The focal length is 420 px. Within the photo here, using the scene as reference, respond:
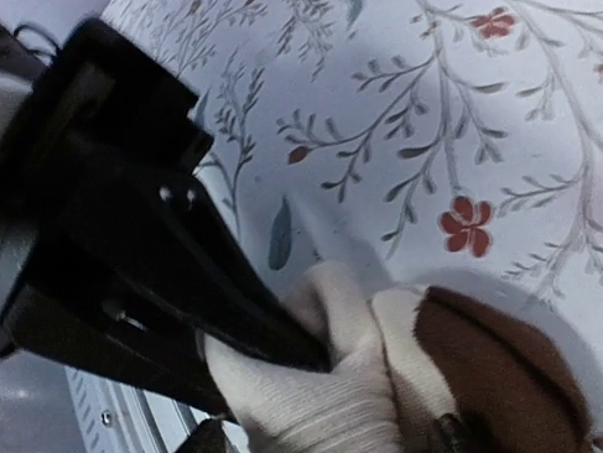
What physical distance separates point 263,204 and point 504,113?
0.330 ft

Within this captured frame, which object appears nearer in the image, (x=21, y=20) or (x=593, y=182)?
(x=593, y=182)

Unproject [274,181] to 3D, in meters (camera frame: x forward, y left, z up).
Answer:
(0.173, 0.011, 0.019)

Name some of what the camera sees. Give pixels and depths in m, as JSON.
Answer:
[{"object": "table", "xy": [420, 76], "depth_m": 0.139}, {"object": "socks", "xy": [333, 422], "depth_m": 0.087}]

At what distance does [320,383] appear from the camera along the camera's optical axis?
0.310 ft

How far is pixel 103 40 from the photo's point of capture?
8.5 centimetres

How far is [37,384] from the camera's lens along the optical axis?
12.28 inches

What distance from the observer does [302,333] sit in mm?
110

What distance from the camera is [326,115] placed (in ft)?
0.537

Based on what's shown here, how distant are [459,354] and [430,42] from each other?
0.109 metres

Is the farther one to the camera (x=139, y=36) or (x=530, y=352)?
(x=139, y=36)

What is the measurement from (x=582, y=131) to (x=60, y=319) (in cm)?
14.4

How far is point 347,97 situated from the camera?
15.9cm

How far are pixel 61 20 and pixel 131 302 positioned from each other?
0.667m

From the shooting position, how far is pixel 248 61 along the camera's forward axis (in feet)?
0.701

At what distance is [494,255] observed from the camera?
107mm

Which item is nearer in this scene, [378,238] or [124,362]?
[124,362]

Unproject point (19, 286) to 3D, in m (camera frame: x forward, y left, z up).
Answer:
(0.085, 0.067, -0.014)
